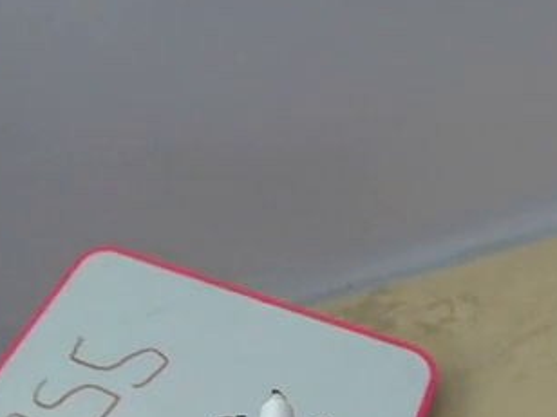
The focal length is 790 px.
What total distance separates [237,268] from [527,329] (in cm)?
31.4

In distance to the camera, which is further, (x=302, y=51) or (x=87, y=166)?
(x=87, y=166)

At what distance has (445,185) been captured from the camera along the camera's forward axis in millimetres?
684

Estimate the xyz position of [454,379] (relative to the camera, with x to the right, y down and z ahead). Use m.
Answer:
(0.133, 0.130, 0.581)

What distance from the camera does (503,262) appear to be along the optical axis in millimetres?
655

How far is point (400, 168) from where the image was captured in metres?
0.685

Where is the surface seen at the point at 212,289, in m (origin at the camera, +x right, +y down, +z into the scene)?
(-0.051, 0.064, 0.608)

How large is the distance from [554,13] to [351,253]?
283mm

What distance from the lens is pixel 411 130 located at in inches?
25.95

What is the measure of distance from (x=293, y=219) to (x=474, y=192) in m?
0.168

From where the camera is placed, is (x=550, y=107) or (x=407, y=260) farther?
(x=407, y=260)

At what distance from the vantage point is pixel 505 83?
0.617 meters

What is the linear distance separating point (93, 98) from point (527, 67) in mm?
361

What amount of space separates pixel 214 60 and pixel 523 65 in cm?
24.2

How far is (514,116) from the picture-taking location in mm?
632

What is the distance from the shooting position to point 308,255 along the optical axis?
2.508ft

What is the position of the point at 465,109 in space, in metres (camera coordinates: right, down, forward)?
(0.149, -0.078, 0.637)

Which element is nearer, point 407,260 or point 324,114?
point 324,114

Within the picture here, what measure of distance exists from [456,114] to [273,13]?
0.540 feet

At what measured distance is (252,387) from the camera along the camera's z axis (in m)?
0.546

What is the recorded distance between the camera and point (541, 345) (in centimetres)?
56.3
